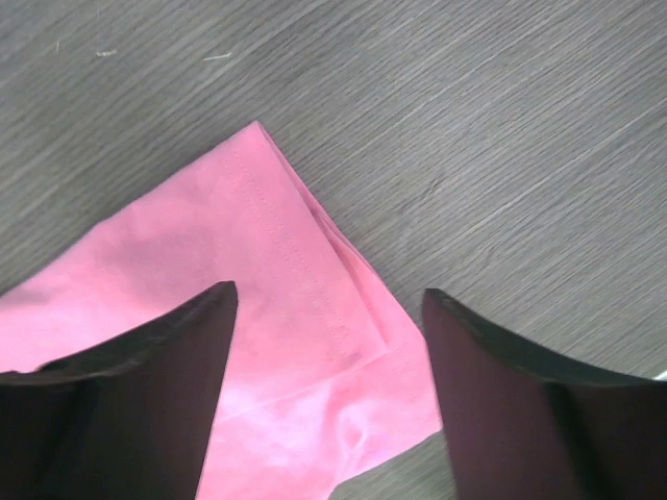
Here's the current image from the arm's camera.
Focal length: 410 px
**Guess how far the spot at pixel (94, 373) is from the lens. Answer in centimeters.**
6.9

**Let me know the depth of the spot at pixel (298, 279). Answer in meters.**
0.209

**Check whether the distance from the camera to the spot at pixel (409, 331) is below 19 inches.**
Yes

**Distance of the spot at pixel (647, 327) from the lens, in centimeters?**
24.3

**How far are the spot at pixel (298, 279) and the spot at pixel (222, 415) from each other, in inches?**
3.4

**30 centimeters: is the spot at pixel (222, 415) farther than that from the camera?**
No

